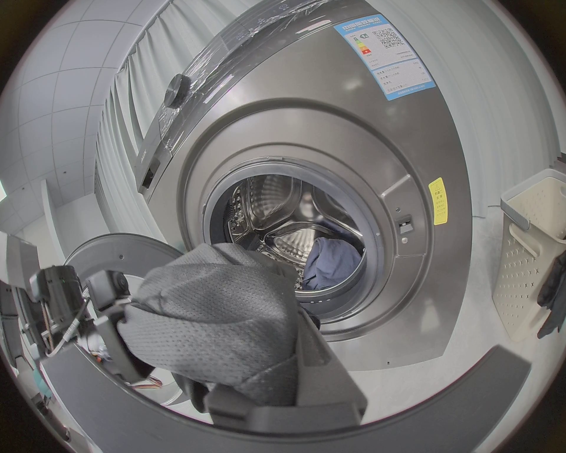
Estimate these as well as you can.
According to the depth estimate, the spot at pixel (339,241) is 45.1 centimetres from the camera.
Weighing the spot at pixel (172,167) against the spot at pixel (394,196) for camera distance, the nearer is the spot at pixel (394,196).
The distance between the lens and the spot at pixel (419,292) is 17.4 centimetres.
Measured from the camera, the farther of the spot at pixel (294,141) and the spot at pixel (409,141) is the spot at pixel (294,141).
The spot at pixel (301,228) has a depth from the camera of 53.2 centimetres.
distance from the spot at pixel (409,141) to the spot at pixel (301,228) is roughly 43.2 centimetres
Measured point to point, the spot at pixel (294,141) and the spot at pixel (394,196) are 13.3 centimetres apart.
